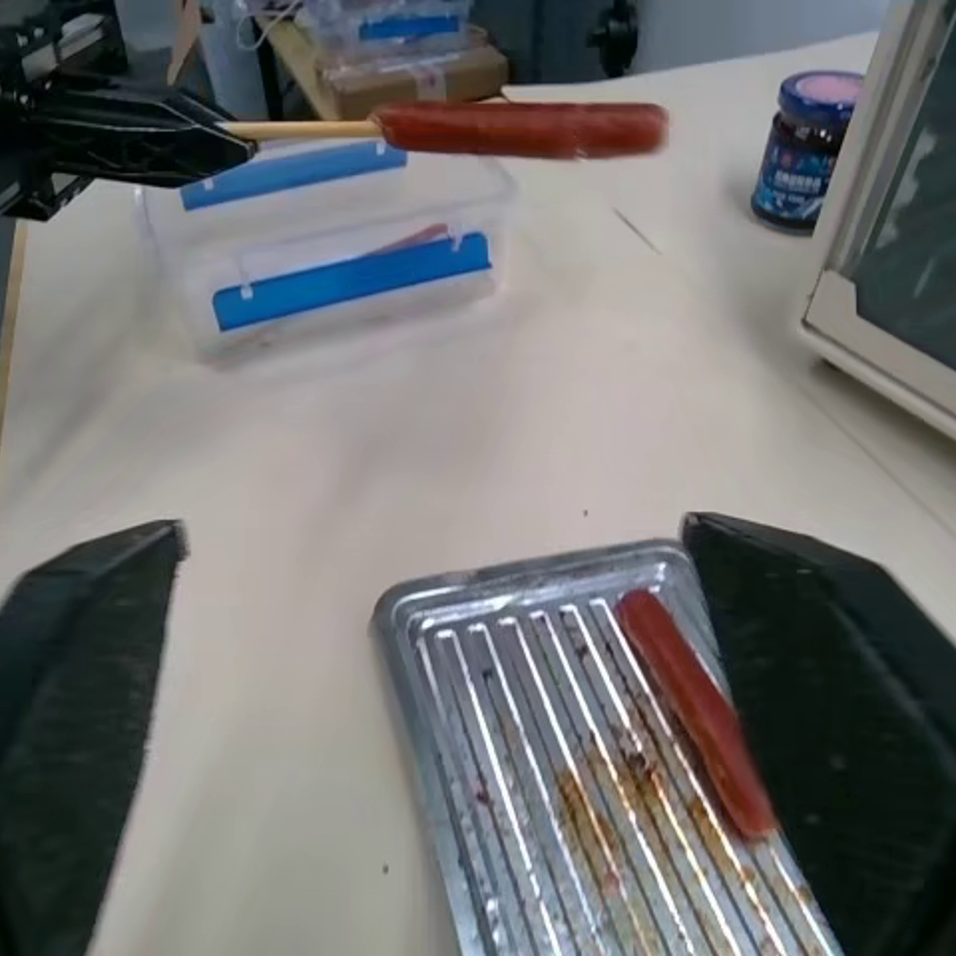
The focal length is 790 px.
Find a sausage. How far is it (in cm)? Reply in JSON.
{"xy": [540, 130], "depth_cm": 25.5}
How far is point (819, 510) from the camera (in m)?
0.347
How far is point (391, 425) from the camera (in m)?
0.401
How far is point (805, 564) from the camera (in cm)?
7.7
